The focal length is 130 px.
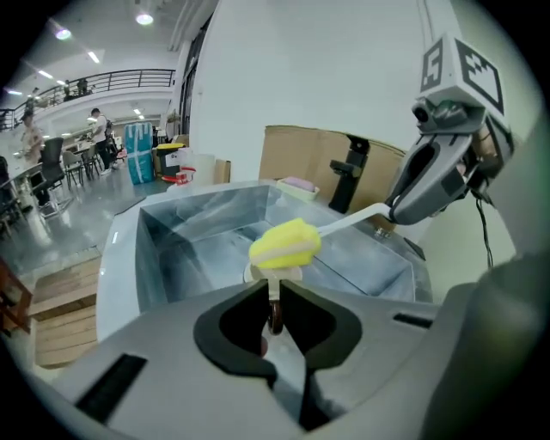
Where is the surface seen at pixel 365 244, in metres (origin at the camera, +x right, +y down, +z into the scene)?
(0.190, 0.055, 0.232)

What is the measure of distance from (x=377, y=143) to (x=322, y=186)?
0.703ft

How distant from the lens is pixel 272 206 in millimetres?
412

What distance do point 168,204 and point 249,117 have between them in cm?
68.1

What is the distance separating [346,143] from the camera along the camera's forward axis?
0.325m

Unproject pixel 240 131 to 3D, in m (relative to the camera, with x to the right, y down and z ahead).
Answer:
(-0.208, -0.544, 0.708)

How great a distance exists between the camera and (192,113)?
1405mm

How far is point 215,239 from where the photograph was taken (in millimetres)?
322

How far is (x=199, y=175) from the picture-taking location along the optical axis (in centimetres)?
96.6

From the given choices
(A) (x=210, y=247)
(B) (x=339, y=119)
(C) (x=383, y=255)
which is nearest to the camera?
(C) (x=383, y=255)

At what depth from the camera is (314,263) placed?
0.321 m

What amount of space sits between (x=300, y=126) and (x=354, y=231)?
42.3 centimetres

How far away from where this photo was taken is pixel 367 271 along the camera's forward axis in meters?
0.237

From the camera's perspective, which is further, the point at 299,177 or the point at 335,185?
the point at 299,177

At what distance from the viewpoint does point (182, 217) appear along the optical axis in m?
0.249

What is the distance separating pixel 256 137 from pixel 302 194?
0.488 meters

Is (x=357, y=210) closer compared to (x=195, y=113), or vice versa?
(x=357, y=210)

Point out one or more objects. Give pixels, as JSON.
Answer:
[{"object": "dark handle", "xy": [272, 314]}]
